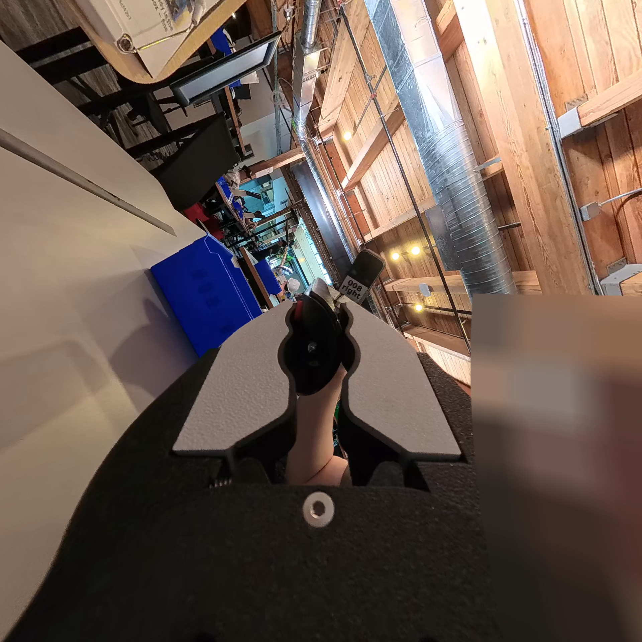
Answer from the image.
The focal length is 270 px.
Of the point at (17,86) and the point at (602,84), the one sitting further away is the point at (602,84).
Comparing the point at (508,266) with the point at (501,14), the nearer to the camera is the point at (501,14).
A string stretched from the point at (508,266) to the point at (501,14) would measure 1.76 meters.
